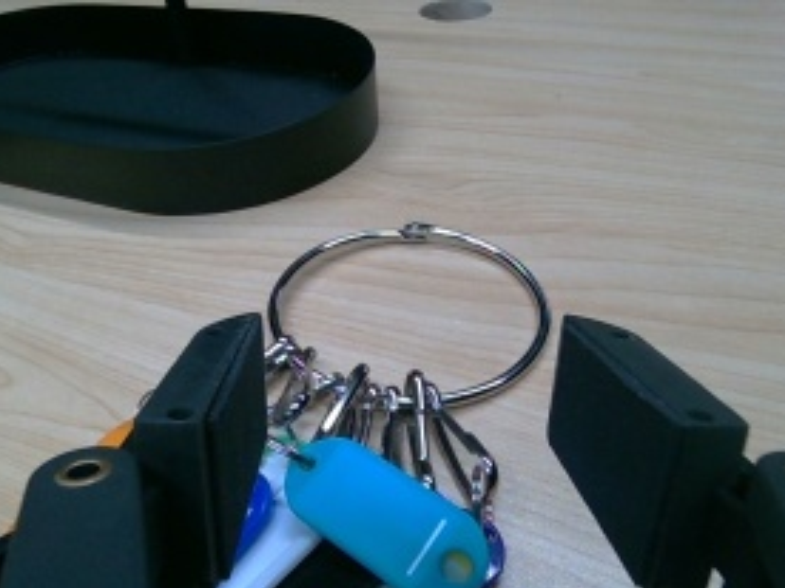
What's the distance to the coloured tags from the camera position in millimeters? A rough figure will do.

129 millimeters

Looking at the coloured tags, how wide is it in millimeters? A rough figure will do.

21 millimeters

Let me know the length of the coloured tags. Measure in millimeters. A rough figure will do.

46 millimeters

